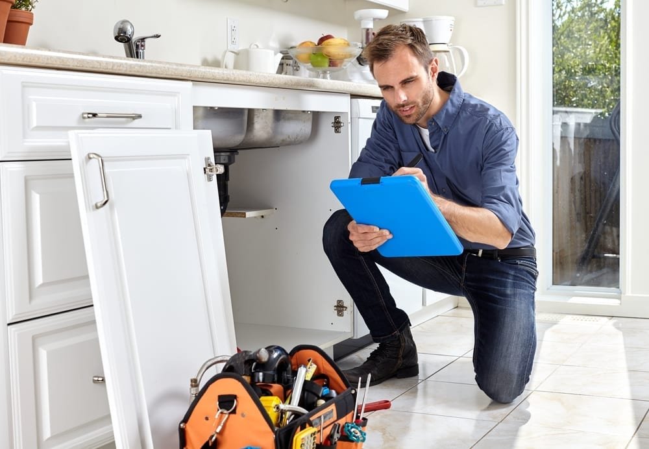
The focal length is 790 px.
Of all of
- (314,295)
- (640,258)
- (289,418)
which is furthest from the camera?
(640,258)

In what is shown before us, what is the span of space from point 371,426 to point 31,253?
984 mm

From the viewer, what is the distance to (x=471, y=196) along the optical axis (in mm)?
2238

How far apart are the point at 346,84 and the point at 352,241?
1.80 feet

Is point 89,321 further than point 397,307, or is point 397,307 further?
point 397,307

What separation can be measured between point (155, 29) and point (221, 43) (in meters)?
0.35

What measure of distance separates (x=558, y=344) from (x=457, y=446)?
114cm

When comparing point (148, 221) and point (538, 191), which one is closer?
point (148, 221)

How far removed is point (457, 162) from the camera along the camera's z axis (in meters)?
2.22

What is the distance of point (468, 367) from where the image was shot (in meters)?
2.60

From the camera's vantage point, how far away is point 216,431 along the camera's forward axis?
57.6 inches

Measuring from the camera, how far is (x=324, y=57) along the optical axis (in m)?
2.80

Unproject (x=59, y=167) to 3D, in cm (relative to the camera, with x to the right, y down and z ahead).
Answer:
(-52, -11, 156)

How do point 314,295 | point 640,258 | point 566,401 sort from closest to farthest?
point 566,401, point 314,295, point 640,258

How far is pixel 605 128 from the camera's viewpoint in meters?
3.45

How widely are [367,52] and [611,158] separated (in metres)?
1.70

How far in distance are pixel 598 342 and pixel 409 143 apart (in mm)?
1174

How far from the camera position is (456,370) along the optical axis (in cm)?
257

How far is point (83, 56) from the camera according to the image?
1.58 m

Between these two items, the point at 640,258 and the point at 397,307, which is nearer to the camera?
the point at 397,307

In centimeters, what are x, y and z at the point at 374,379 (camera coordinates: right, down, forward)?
(15, 47, 241)

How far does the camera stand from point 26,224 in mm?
1491

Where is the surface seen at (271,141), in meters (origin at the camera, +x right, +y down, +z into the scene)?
(-0.16, -0.25, 2.40)
